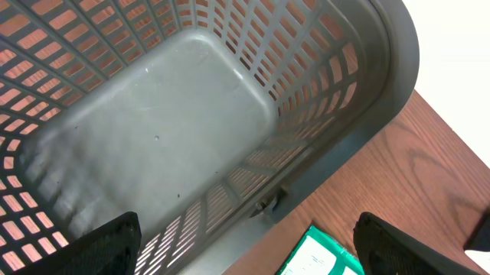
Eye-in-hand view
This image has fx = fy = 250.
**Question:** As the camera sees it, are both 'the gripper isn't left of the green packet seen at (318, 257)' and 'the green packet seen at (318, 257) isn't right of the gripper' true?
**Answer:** No.

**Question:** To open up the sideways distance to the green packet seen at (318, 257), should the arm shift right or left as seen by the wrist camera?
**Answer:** Left.

